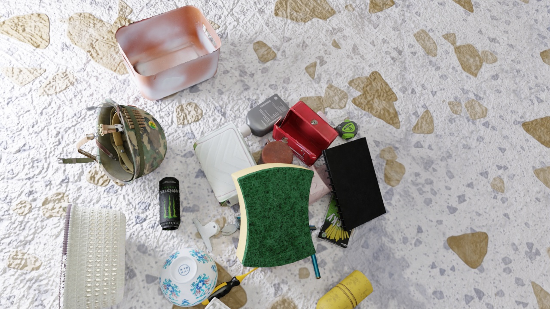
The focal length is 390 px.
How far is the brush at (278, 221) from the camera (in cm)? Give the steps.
Edges: (272, 163), (272, 267)
Physical size parallel to the image plane: about 26.4 cm
Size in the image = 267 - 163 = 104 px
Depth = focal length * physical size / size in the image = 390 * 26.4 / 104 = 99.0 cm
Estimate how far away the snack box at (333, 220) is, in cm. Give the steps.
Edges: (332, 196), (318, 238)
Physical size parallel to the image plane: about 12.7 cm
Size in the image = sqrt((332 - 318)^2 + (238 - 196)^2) = 44 px
Depth = focal length * physical size / size in the image = 390 * 12.7 / 44 = 112.6 cm
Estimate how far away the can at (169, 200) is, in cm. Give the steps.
Edges: (169, 176), (170, 230)
Physical size parallel to the image plane: about 14.1 cm
Size in the image = sqrt((170 - 169)^2 + (230 - 176)^2) = 54 px
Depth = focal length * physical size / size in the image = 390 * 14.1 / 54 = 101.8 cm
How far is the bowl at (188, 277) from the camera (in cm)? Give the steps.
Edges: (188, 247), (188, 306)
Physical size parallel to the image plane: about 14.3 cm
Size in the image = 306 - 247 = 59 px
Depth = focal length * physical size / size in the image = 390 * 14.3 / 59 = 94.5 cm
